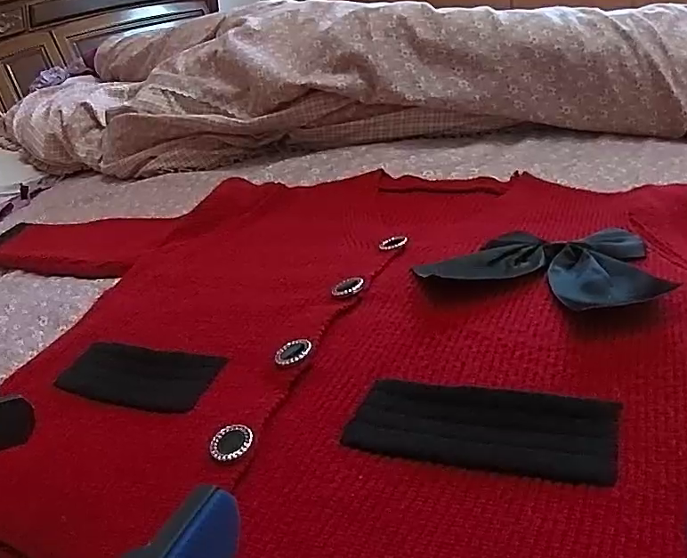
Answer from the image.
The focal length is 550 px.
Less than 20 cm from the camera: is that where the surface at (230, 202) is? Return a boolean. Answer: False
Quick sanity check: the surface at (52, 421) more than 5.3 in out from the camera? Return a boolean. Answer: True
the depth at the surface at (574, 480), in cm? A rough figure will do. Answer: Roughly 19 cm
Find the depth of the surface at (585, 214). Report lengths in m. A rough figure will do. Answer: Roughly 0.41 m
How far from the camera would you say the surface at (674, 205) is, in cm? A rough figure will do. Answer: Roughly 35 cm
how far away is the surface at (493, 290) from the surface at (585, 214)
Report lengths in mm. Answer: Roughly 145 mm
